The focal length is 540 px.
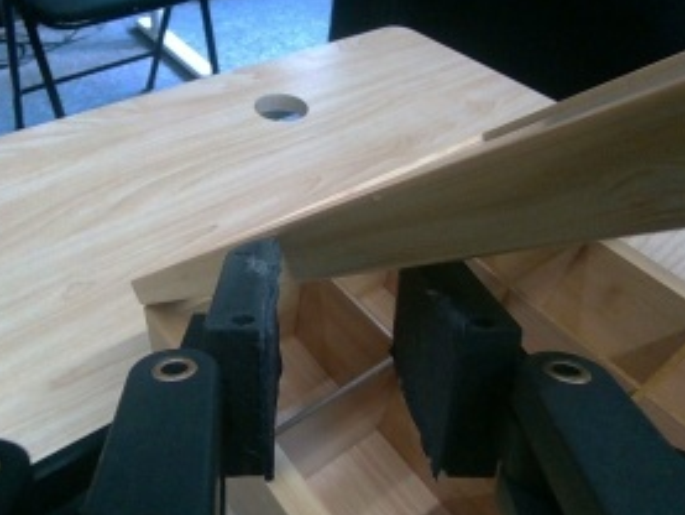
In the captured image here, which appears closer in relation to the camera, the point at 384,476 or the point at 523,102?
the point at 384,476

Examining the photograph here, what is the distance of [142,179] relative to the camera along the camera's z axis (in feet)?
1.31

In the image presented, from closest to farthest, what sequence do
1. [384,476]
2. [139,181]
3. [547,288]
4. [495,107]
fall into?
[384,476] → [547,288] → [139,181] → [495,107]

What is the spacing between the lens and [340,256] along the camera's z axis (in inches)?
4.17

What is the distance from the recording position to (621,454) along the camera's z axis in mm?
57

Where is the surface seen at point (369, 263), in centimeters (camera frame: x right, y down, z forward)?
(0.5, 0.1, 10.0)

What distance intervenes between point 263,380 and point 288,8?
7.863 feet

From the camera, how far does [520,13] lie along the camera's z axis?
40.38 inches

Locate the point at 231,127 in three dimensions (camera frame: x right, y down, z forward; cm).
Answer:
(-9.8, -11.3, 46.3)

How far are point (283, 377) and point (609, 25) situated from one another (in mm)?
909

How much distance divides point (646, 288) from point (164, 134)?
0.36 meters

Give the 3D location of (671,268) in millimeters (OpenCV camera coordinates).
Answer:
(233, 8, 406)

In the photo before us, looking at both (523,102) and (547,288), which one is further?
(523,102)

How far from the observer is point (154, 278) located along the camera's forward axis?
0.22 metres

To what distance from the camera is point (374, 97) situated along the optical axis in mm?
531

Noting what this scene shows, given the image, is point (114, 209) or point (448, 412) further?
point (114, 209)

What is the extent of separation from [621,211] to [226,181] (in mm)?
363

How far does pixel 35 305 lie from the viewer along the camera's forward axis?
301 mm

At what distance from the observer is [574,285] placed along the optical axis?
31.5cm

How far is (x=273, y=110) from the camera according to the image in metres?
0.51

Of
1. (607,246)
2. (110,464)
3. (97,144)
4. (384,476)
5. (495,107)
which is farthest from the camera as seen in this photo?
(495,107)

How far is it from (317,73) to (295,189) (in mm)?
197

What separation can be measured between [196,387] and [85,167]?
39.0cm
